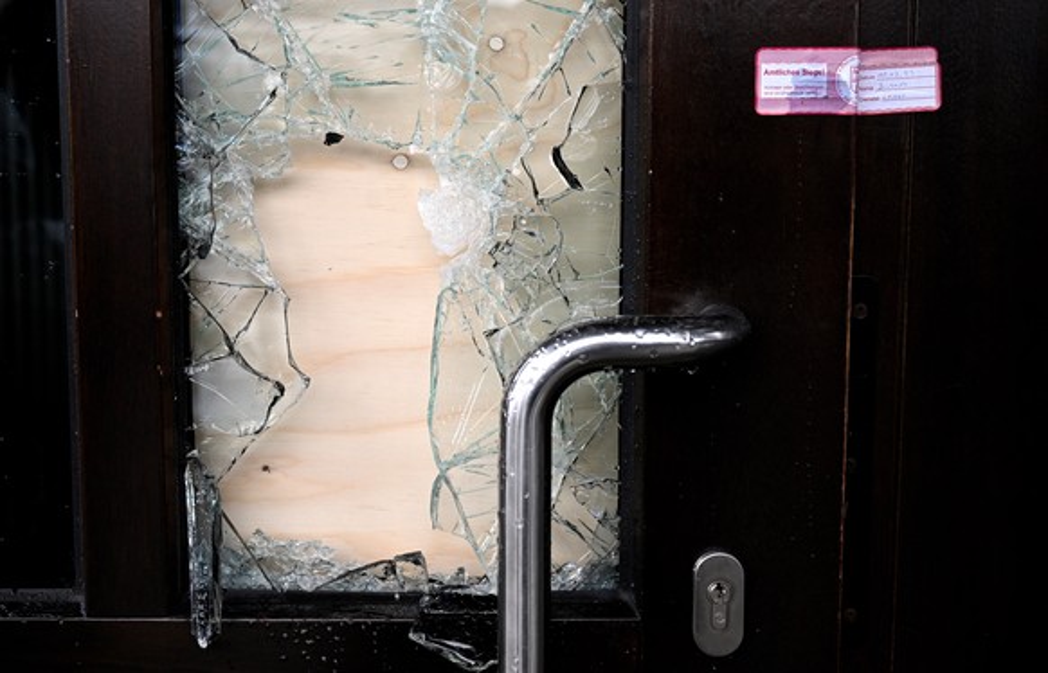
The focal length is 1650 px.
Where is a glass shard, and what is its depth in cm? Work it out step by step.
Position in the image: (204, 553)
Edges: (195, 456), (206, 646)
Size in pixels = √((206 - 195)² + (646 - 456)²) = 190 px
Physical size ≈ 12.9 cm
Depth = focal length × physical size / size in pixels = 1650 × 12.9 / 190 = 112.0 cm
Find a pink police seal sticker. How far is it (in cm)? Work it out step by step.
Position in the image: (847, 81)
Edges: (755, 81), (939, 80)
Size in pixels = √((939 - 755)² + (81 - 80)²) = 184 px
Physical size ≈ 11.7 cm
Depth = focal length × physical size / size in pixels = 1650 × 11.7 / 184 = 104.9 cm
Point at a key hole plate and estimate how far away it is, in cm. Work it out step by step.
Position in the image: (717, 603)
Edges: (717, 551), (717, 655)
Size in pixels = 655 - 551 = 104 px
Physical size ≈ 6.9 cm
Depth = focal length × physical size / size in pixels = 1650 × 6.9 / 104 = 109.5 cm
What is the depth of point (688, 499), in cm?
107.7
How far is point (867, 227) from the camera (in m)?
1.063
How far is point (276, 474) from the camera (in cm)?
114.0
